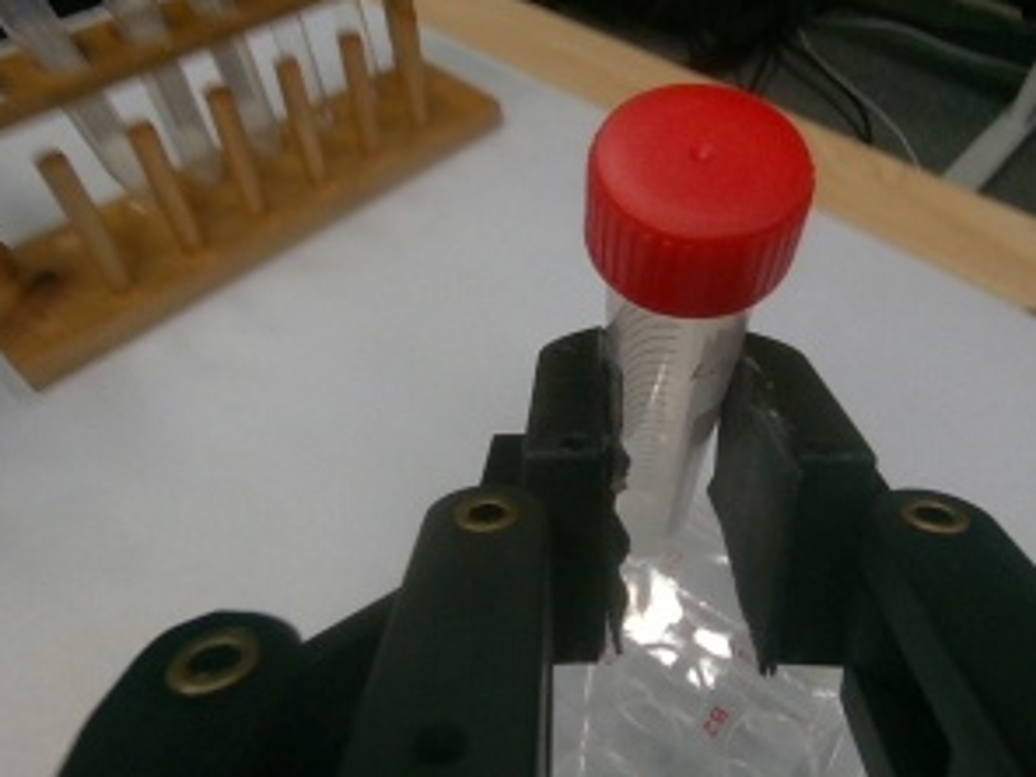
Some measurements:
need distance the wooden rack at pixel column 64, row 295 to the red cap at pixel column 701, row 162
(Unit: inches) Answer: Approximately 12.3 inches
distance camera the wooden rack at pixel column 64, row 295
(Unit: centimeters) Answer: Approximately 28.8 centimeters
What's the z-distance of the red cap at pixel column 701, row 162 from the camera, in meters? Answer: Approximately 0.057 meters
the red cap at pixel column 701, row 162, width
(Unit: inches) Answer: Approximately 0.6 inches
